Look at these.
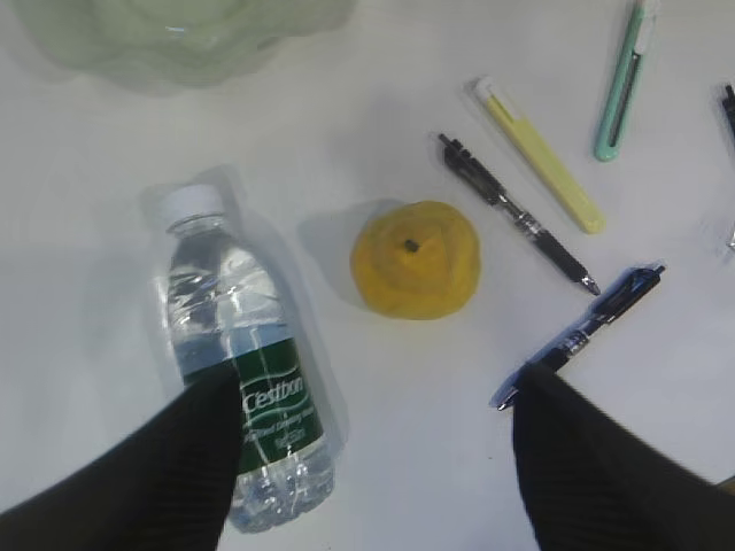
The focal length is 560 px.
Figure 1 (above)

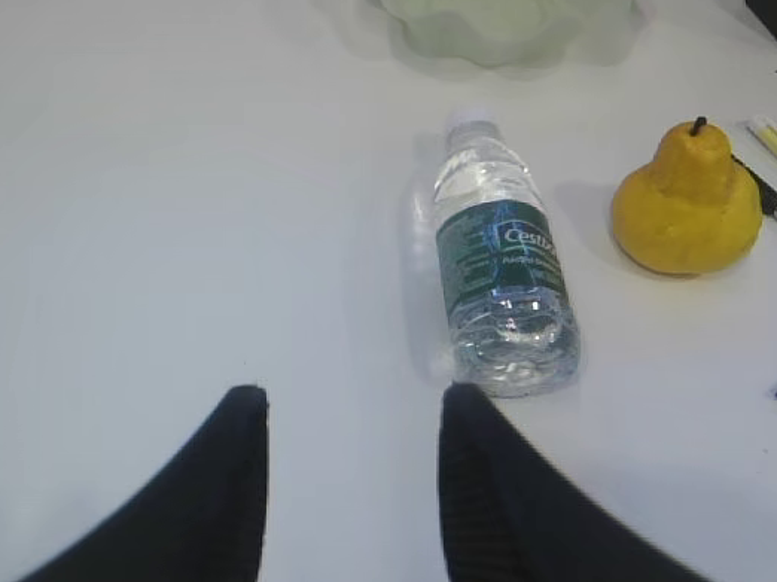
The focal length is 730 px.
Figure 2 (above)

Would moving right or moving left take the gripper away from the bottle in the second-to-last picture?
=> right
